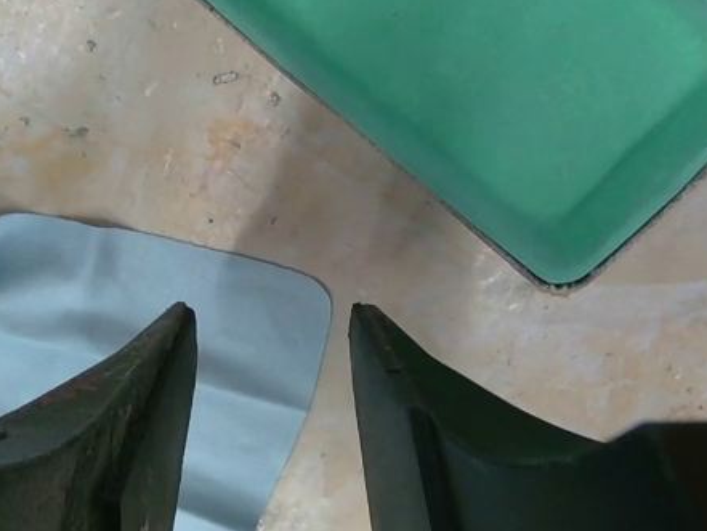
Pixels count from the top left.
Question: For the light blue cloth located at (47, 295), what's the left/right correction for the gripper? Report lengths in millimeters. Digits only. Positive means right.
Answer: -66

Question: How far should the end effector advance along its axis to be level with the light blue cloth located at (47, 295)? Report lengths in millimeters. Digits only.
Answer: 21

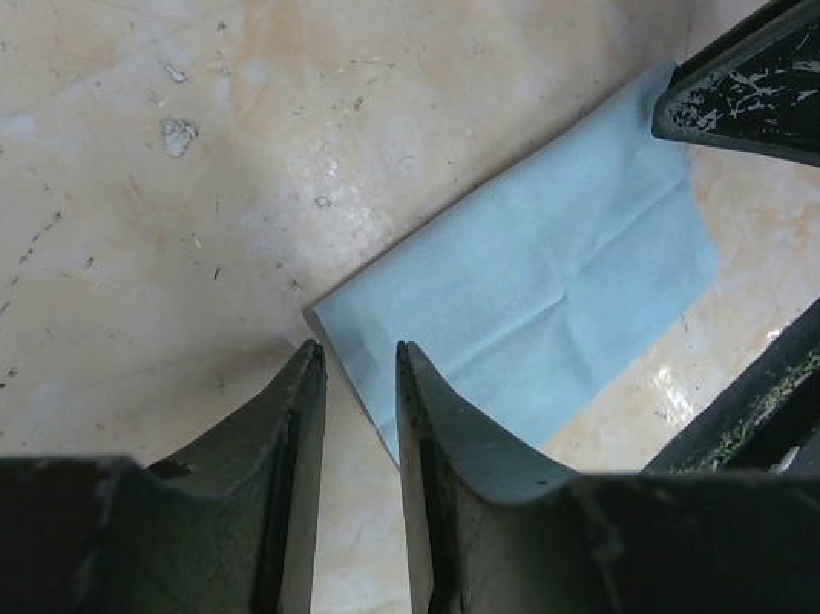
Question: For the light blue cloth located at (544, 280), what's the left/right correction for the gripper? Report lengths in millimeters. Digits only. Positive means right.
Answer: 56

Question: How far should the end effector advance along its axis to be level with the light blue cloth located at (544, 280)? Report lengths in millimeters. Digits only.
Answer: 37

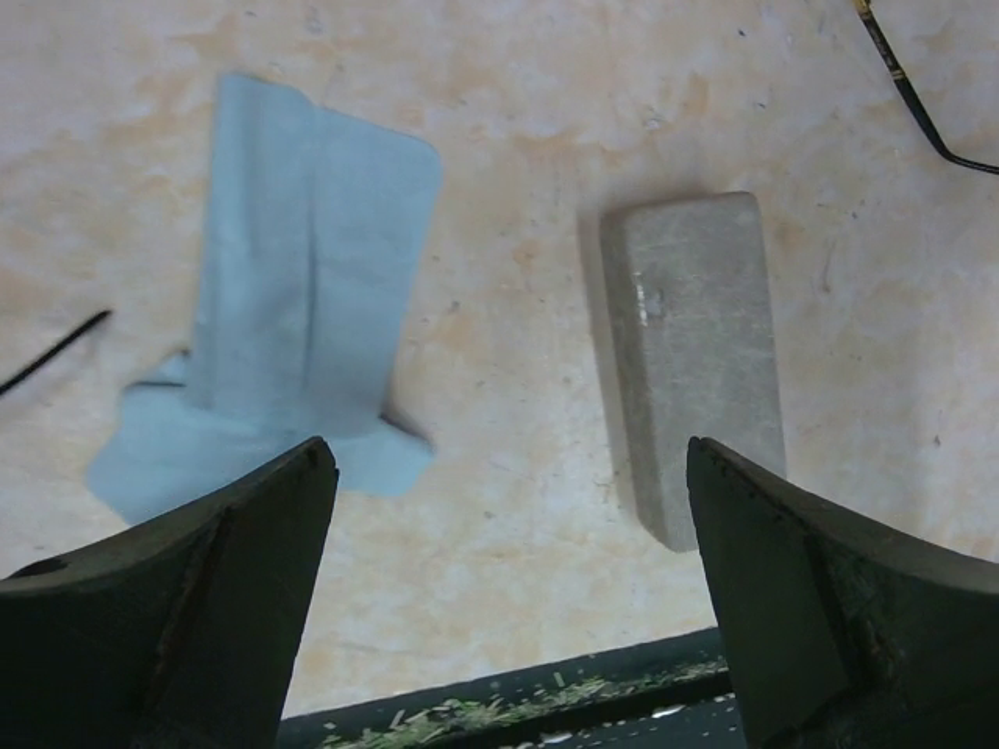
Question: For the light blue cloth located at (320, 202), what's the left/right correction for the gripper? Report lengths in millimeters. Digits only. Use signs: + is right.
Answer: -82

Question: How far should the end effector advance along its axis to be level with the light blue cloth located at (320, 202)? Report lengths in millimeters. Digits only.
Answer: 141

